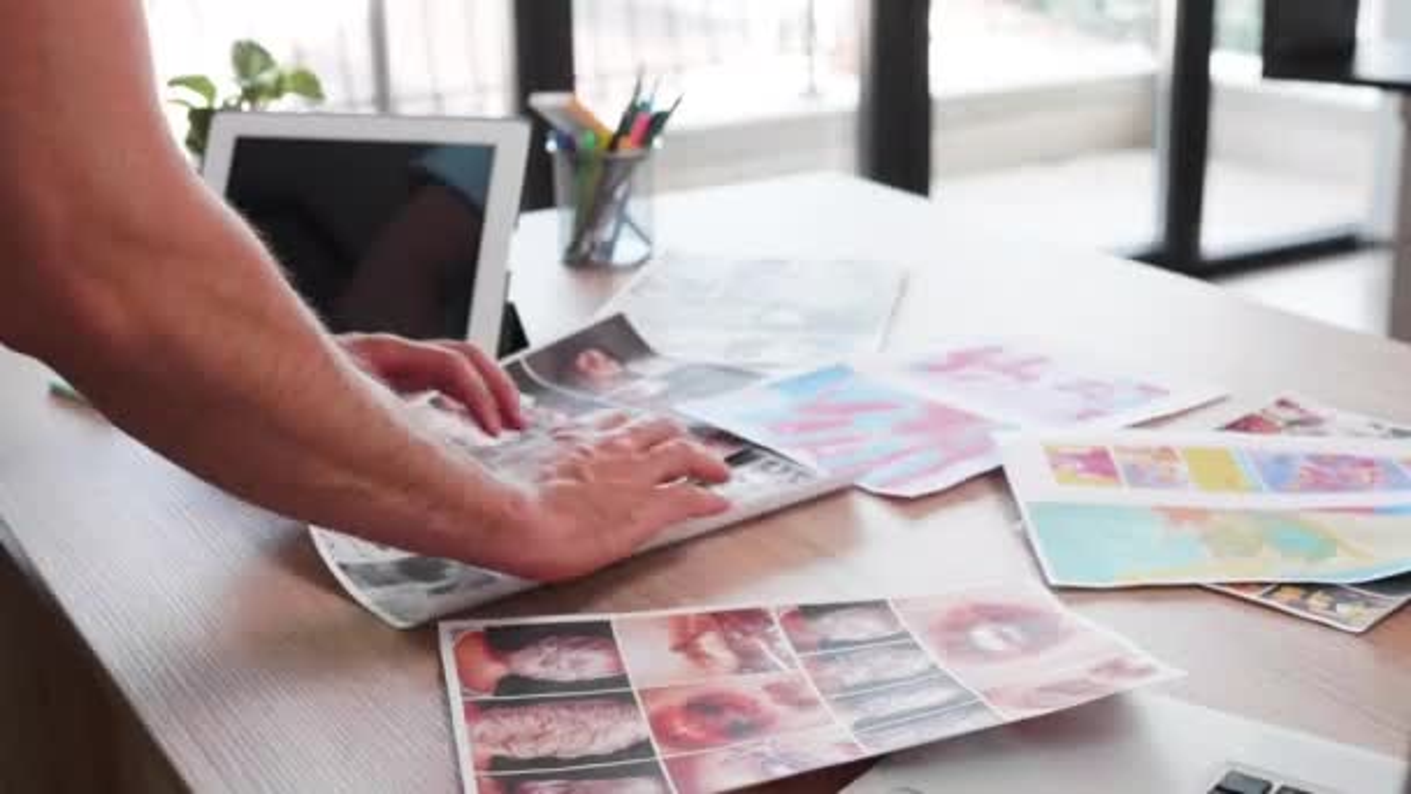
Before I pick it up, is the metal pencil cup wider than 4 centimetres? yep
What distance separates the white paper at [762, 309] from the camera? In centimetres, please. 206
Roughly how far is the tablet computer at [381, 214] from the white paper at [762, 309] in the actual scene? In centimetres, please. 33
What distance is the metal pencil cup from the camera at? In centimetres, please. 223
Estimate the actual length of the tablet computer. In centimetres, please. 24
